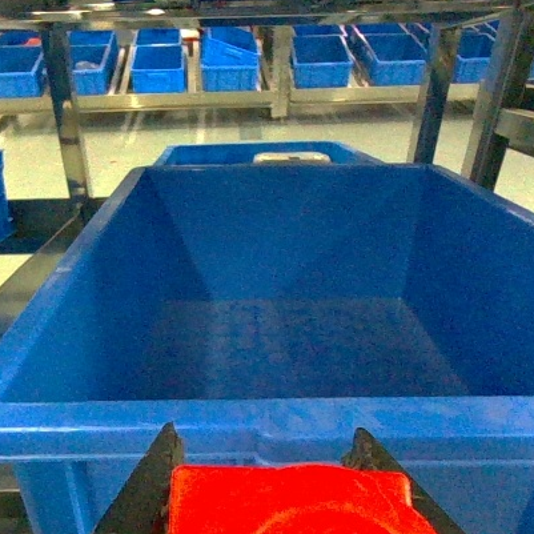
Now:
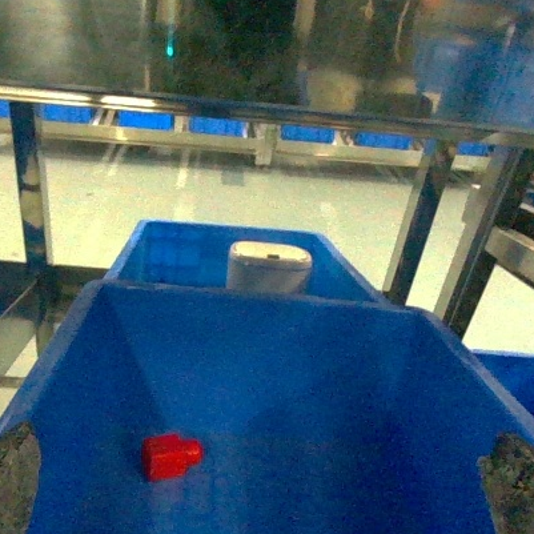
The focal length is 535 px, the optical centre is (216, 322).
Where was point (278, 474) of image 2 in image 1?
[313, 320]
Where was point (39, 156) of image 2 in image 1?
[71, 93]
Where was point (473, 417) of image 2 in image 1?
[474, 226]
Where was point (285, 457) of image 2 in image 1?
[318, 309]
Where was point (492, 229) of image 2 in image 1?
[500, 112]
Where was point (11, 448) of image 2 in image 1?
on the gripper
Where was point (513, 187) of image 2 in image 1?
[516, 65]
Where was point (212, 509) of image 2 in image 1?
[258, 344]
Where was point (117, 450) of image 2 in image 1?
[172, 313]
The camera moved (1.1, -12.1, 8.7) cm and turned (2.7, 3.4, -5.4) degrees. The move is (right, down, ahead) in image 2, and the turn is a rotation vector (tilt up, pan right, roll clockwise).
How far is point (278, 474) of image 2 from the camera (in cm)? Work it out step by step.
Match in image 1: (313, 320)
Lens distortion: small
With the camera's turn undone = (313, 320) rotated by (-2.7, -3.4, 5.4) degrees = (279, 353)
Parallax in y = 353 − 474 = -121 px
Pixels from centre = 353 − 322 = 31 px
Depth = (focal length × move down − pixels from centre × move ahead) ÷ parallax = (535 × (-12.1) − 31 × 8.7) ÷ (-121) = (-6473.5 − 269.7) ÷ (-121) = -6743.2 ÷ (-121) = 55.7 cm
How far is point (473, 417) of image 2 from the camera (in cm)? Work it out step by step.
Match in image 1: (474, 226)
Lens distortion: small
With the camera's turn undone = (474, 226) rotated by (-2.7, -3.4, 5.4) degrees = (441, 276)
Parallax in y = 276 − 417 = -141 px
Pixels from centre = 276 − 322 = -46 px
Depth = (focal length × move down − pixels from centre × move ahead) ÷ parallax = (535 × (-12.1) − (-46) × 8.7) ÷ (-141) = (-6473.5 − (-400.2)) ÷ (-141) = -6073.3 ÷ (-141) = 43.1 cm
